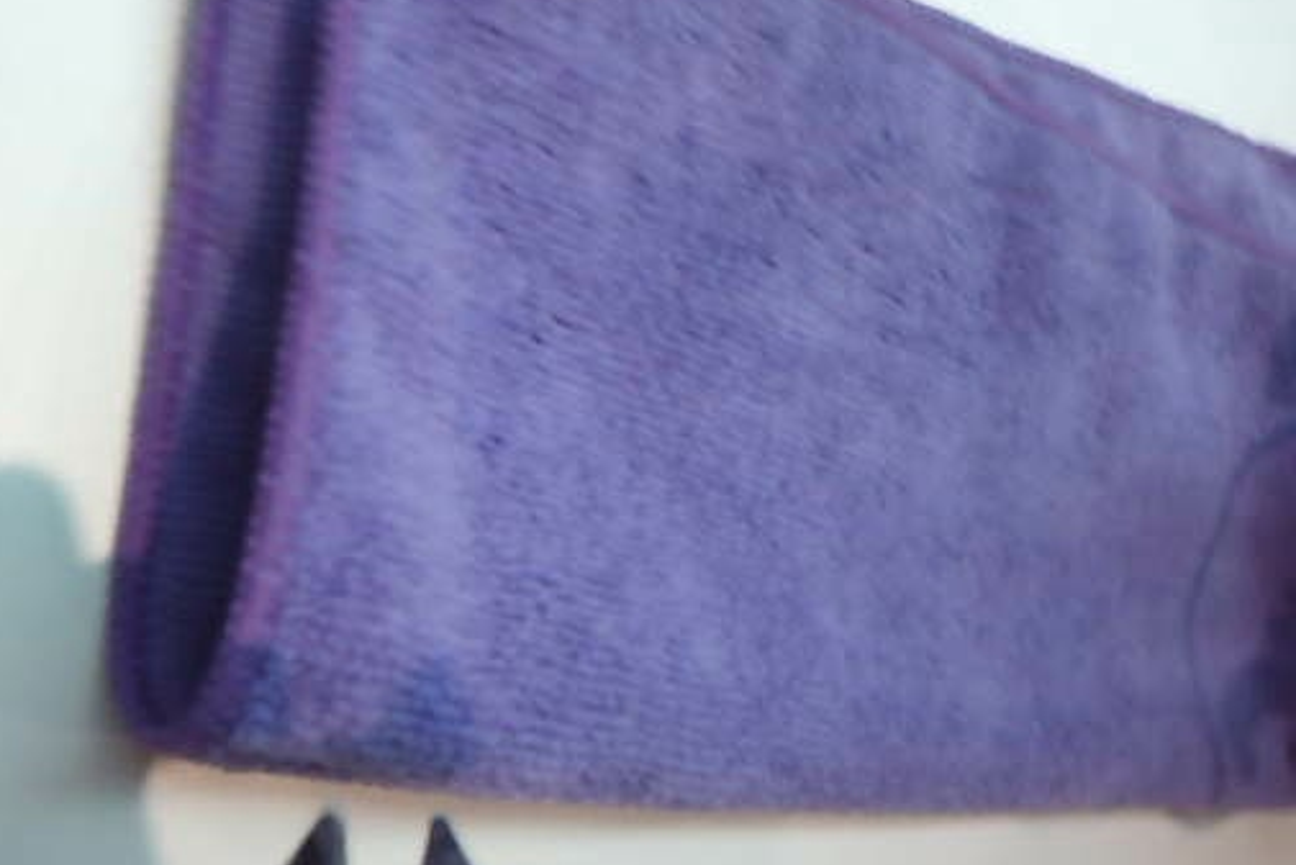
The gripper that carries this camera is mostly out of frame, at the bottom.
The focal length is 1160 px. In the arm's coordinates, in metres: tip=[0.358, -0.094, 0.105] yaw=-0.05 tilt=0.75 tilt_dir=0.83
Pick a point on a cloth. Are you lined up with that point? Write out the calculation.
Cloth: pixel (732, 368)
Where the gripper would land if it went straight down: (199, 728)
Gap right in the image ≈ 0.089 m
Gap up in the image ≈ 0.048 m
Image right, in the arm's axes = (cos(yaw), sin(yaw)) = (cos(-0.05), sin(-0.05)) = (0.999, -0.050)
Image up, in the arm's axes = (-sin(yaw), cos(yaw)) = (0.050, 0.999)
Move = gap right × image right + gap up × image up = 0.089 × (0.999, -0.050) + 0.048 × (0.050, 0.999) = (0.091, 0.044) m
Goal = tip + move = (0.358, -0.094) + (0.091, 0.044) = (0.449, -0.050) m
Length of the move = √(0.091² + 0.044²) = 0.101 m
Lined up (within 0.02 m)? 0.101 ≥ 0.02, so no
